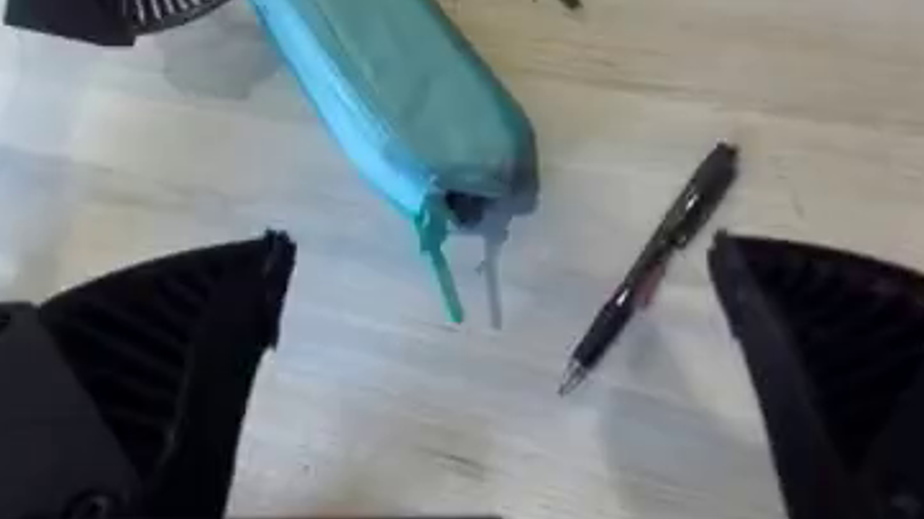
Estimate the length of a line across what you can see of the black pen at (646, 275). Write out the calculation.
Actual span ≈ 14.5 cm
Edges: (567, 392), (734, 147)
Apparent span = √((734 − 567)² + (392 − 147)²) = 297 px
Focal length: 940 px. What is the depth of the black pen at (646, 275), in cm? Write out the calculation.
Depth = focal length × actual span / apparent span = 940 × 14.5 / 297 = 45.9 cm
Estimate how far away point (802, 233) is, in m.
0.440
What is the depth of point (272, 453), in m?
0.505
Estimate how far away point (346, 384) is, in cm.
49.9
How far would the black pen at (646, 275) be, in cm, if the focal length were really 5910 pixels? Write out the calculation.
Depth = focal length × actual span / apparent span = 5910 × 14.5 / 297 = 288.5 cm
